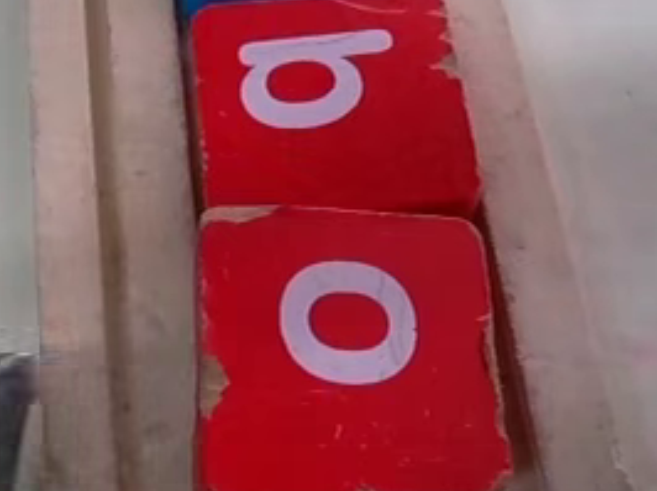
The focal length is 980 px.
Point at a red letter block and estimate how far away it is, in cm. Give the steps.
Location: (347, 319)
Opposite edges: (201, 360), (492, 360)
Size in pixels = 492 - 201 = 291 px
True size: about 2.9 cm
Depth = focal length * true size / size in pixels = 980 * 2.9 / 291 = 9.8 cm
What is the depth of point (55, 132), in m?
0.119
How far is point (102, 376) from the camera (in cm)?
10.7
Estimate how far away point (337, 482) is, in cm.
9.3
